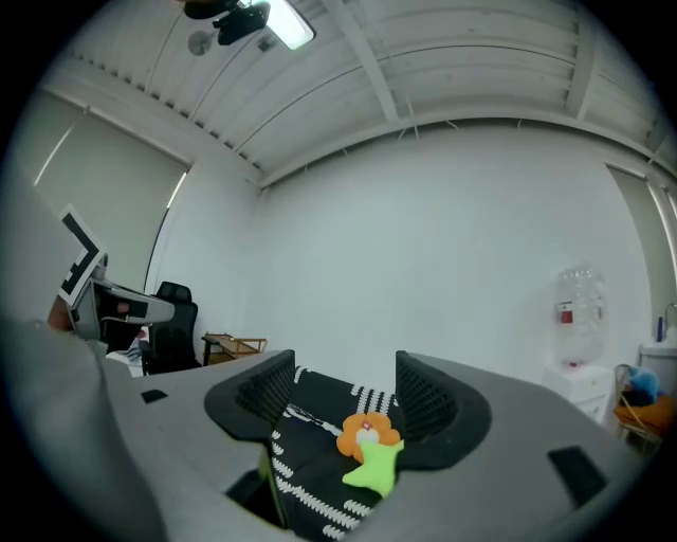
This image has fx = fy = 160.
Question: Please tell me the depth of the spot at [357, 284] as seen from the camera.
(A) 84.3 in
(B) 43.1 in
Answer: (B)

Question: The spot at [331, 322] from the spot at [357, 284], distance?
(A) 8.1 in
(B) 20.4 in
(C) 12.8 in
(D) 32.4 in
Answer: (C)

Question: Which is the closer of the two, the spot at [339, 391] or the spot at [331, 322]?
(A) the spot at [339, 391]
(B) the spot at [331, 322]
Answer: (A)

